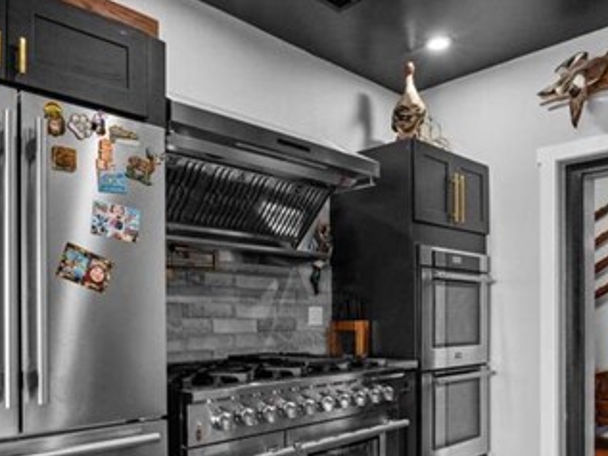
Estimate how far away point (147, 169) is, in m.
1.940
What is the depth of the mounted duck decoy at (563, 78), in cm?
347.1
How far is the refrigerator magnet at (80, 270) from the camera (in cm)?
177.3
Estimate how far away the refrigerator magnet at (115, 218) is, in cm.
185.3
